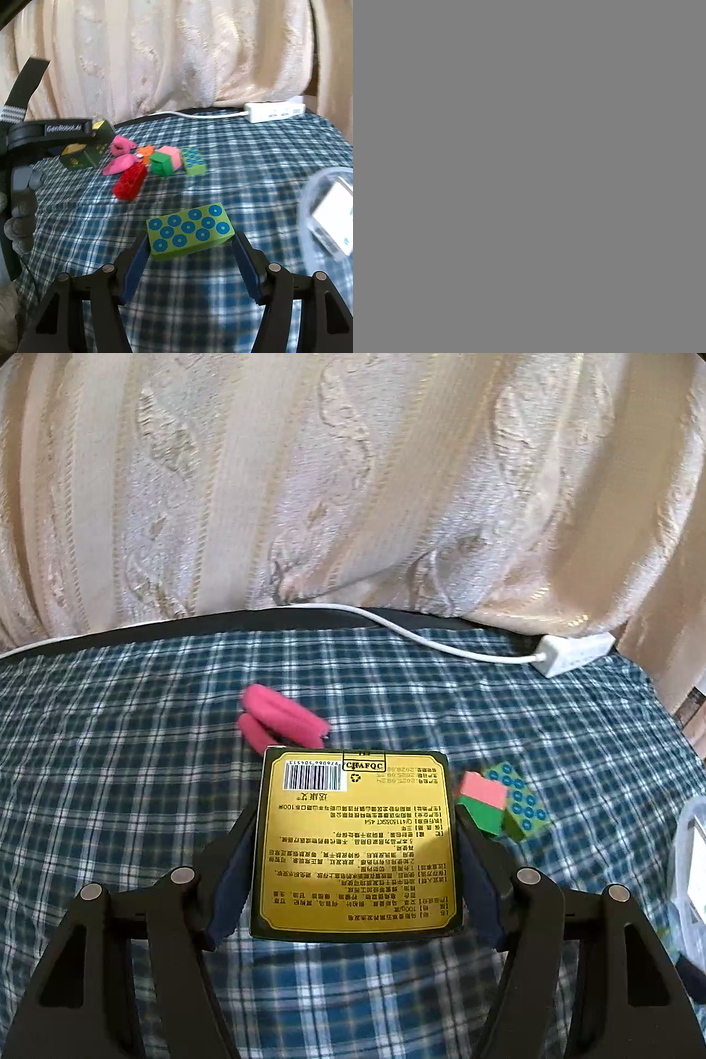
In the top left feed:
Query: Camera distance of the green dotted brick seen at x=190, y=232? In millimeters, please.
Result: 109
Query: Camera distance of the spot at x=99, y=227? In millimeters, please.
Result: 208
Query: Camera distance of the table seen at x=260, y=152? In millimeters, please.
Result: 260
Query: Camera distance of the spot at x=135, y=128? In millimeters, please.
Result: 449
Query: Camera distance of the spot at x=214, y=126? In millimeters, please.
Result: 364
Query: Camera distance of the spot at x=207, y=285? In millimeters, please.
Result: 128
